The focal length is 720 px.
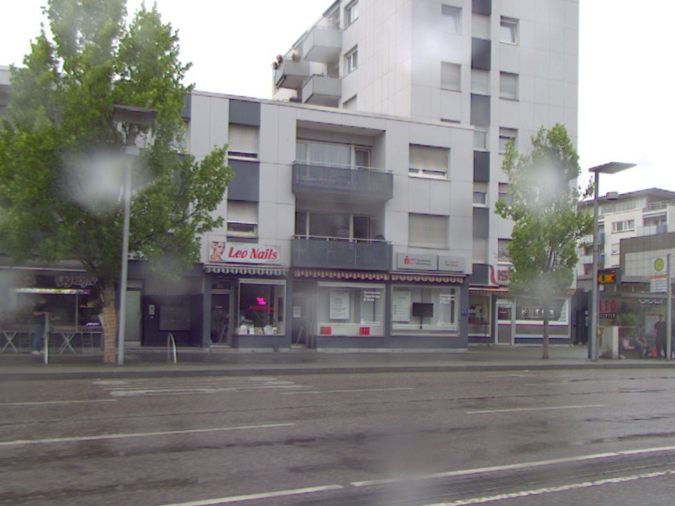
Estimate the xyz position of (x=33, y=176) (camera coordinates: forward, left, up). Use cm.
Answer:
(1777, 766, 184)

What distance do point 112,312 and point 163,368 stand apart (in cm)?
709

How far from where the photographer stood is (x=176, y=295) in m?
27.8

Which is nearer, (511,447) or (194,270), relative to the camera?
(511,447)

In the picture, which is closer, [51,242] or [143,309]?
[51,242]

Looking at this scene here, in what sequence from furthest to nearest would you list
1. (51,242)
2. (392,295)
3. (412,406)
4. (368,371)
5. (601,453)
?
(392,295) → (51,242) → (368,371) → (412,406) → (601,453)

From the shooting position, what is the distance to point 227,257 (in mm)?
26235

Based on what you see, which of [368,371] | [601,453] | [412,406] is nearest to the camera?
[601,453]

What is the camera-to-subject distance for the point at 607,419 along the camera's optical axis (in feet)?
31.7

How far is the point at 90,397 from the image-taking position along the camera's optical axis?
32.0ft

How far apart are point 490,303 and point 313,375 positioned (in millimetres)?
24733

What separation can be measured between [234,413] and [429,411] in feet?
9.04

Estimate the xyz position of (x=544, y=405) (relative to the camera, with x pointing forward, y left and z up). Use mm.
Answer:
(10893, -3101, -2219)

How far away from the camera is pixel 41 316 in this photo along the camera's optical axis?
2261 cm

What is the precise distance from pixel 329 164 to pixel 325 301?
5.23 m

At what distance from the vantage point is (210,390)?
11.1m

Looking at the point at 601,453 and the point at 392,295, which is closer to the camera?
the point at 601,453

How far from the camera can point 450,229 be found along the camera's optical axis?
30572 mm

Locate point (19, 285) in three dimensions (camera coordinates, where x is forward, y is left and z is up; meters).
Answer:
(28.15, 12.88, -1.26)

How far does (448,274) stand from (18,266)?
16870 millimetres

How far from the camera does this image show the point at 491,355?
19.7m

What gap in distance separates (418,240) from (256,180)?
23.6 feet

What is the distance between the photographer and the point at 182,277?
2808cm
